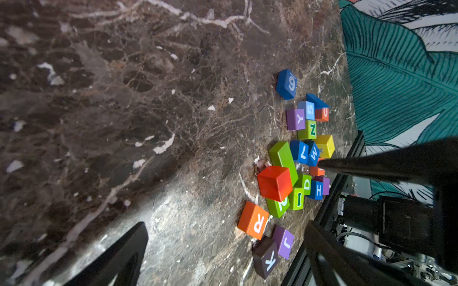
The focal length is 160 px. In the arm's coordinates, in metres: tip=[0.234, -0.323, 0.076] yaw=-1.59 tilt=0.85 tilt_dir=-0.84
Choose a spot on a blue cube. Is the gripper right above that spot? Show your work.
Blue cube: pixel (287, 82)
Where the gripper would land: (181, 204)
Error right in the image: about 0.145 m
Error up in the image: about 0.132 m
Image right, in the arm's axes = (cos(yaw), sin(yaw)) = (cos(-1.59), sin(-1.59)) = (-0.019, -1.000)
Image up, in the arm's axes = (-sin(yaw), cos(yaw)) = (1.000, -0.019)
Move = error right * image right + error up * image up = 0.145 * (-0.019, -1.000) + 0.132 * (1.000, -0.019) = (0.129, -0.148) m
Goal = tip + move = (0.234, -0.323) + (0.129, -0.148) = (0.363, -0.471) m
Distance to move = sqrt(0.129^2 + (-0.148)^2) = 0.196 m
Lined up (within 0.02 m)? 0.196 >= 0.02, so no
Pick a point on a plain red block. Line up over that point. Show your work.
Plain red block: pixel (274, 178)
Where the gripper would land: (181, 204)
Error right in the image: about 0.100 m
Error up in the image: about 0.014 m
Image right, in the arm's axes = (cos(yaw), sin(yaw)) = (cos(-1.59), sin(-1.59)) = (-0.019, -1.000)
Image up, in the arm's axes = (-sin(yaw), cos(yaw)) = (1.000, -0.019)
Move = error right * image right + error up * image up = 0.100 * (-0.019, -1.000) + 0.014 * (1.000, -0.019) = (0.012, -0.100) m
Goal = tip + move = (0.234, -0.323) + (0.012, -0.100) = (0.246, -0.423) m
Distance to move = sqrt(0.012^2 + (-0.100)^2) = 0.101 m
Lined up before the move (within 0.02 m)? 0.101 >= 0.02, so no
